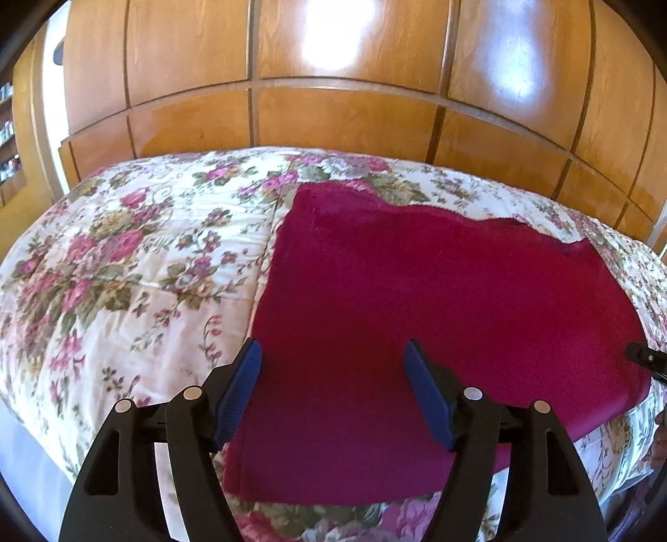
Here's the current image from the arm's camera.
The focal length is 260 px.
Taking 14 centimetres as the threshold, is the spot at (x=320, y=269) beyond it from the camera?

yes

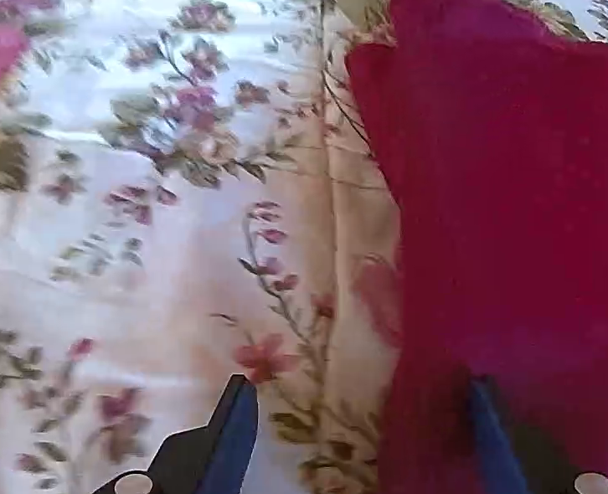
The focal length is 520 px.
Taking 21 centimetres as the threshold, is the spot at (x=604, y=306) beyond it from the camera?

no

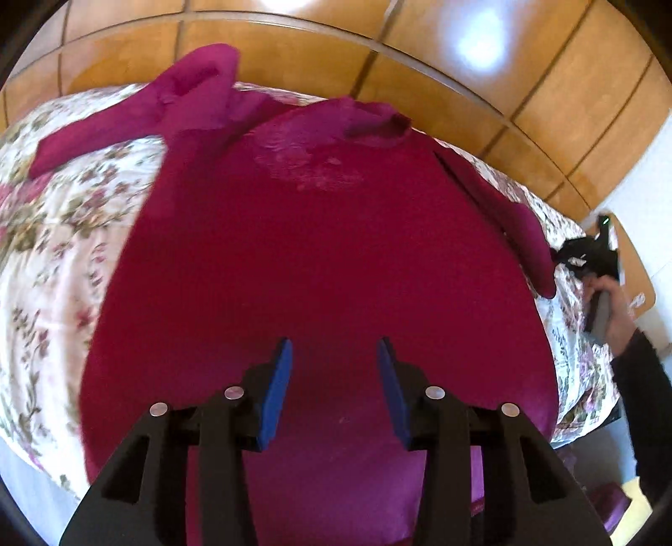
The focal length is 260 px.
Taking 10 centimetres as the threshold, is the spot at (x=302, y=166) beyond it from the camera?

yes

